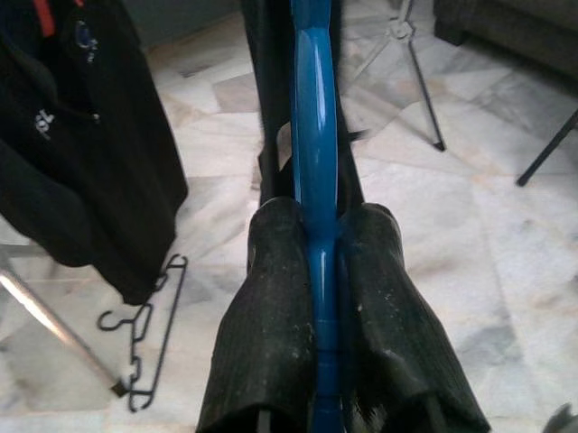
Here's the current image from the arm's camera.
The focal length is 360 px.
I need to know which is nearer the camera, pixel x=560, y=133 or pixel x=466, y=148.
pixel x=560, y=133
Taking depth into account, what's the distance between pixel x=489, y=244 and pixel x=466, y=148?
roughly 33.5 centimetres
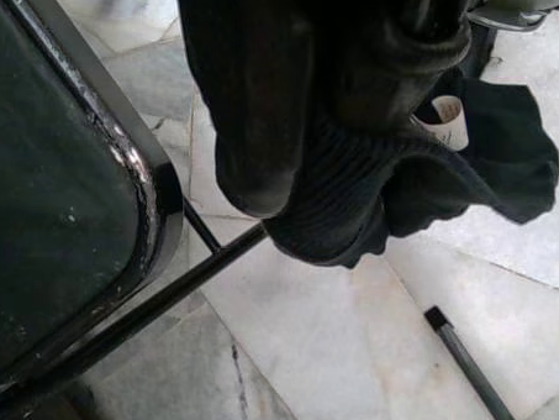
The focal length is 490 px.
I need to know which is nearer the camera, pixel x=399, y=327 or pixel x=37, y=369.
pixel x=37, y=369
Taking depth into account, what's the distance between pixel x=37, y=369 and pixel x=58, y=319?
roughly 6.1 centimetres
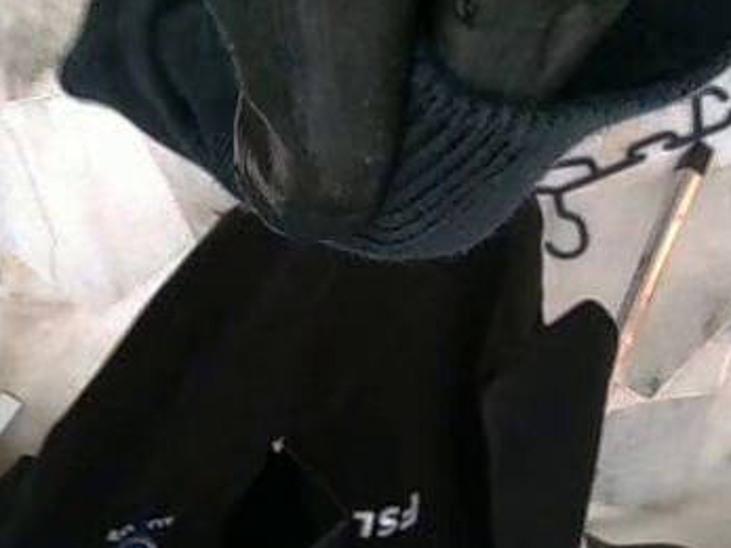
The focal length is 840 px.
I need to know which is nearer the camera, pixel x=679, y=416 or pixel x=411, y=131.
pixel x=411, y=131
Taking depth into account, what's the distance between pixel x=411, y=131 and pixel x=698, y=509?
roughly 114.9 centimetres
